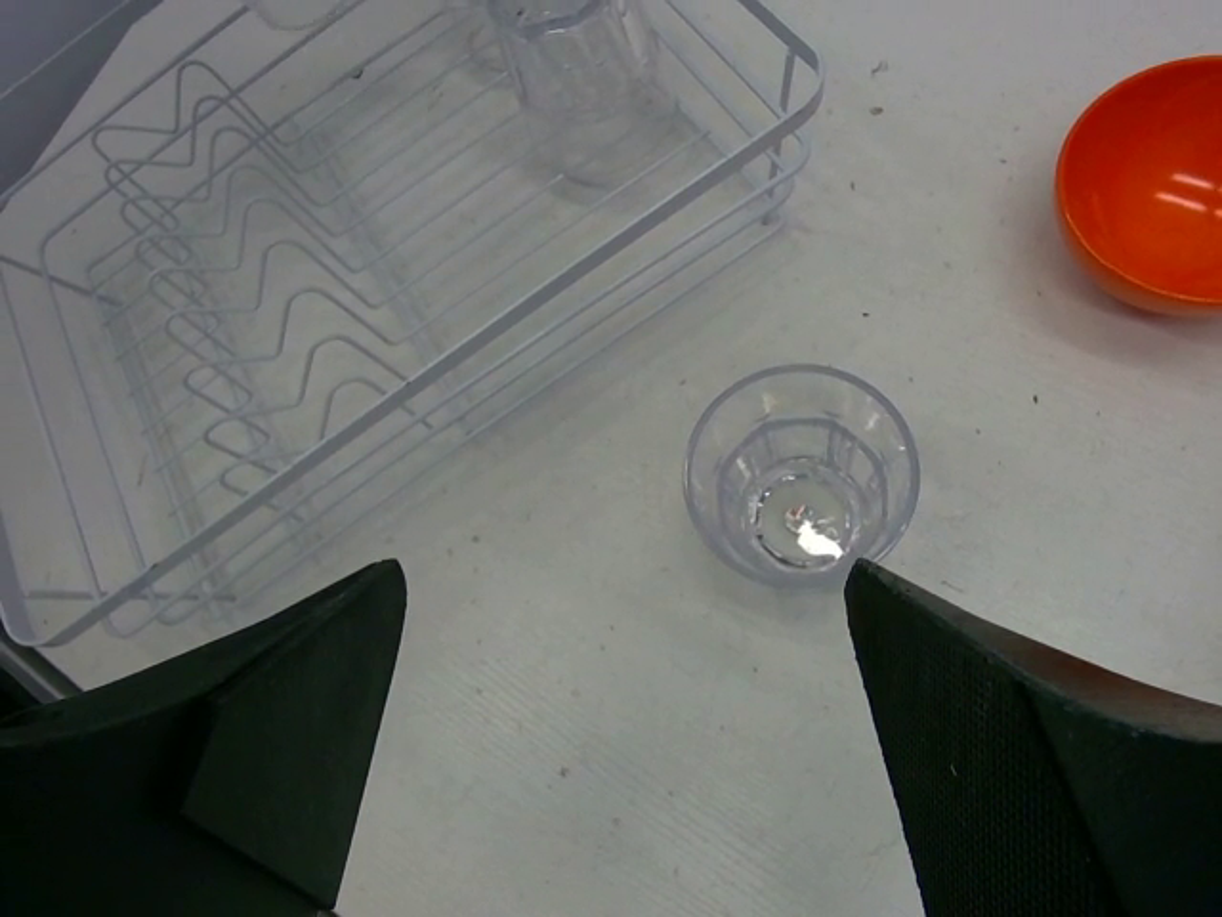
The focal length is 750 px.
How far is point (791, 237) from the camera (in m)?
0.389
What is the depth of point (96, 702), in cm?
8.5
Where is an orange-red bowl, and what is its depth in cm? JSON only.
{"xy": [1138, 170], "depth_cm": 32.2}
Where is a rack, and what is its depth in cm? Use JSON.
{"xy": [302, 266], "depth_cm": 46.6}
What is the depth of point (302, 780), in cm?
10.4
